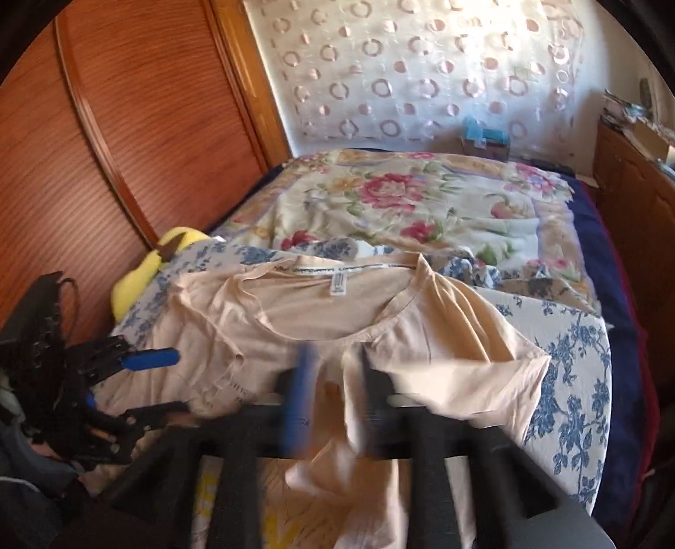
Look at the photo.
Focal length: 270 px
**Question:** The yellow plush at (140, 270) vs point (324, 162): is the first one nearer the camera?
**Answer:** Yes

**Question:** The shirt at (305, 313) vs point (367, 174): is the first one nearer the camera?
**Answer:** Yes

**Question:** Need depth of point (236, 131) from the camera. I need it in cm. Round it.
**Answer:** About 103 cm

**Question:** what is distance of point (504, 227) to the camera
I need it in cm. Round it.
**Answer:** About 68 cm

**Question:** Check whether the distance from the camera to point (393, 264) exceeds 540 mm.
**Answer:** No

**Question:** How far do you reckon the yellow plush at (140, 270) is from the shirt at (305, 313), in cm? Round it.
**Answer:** About 53 cm

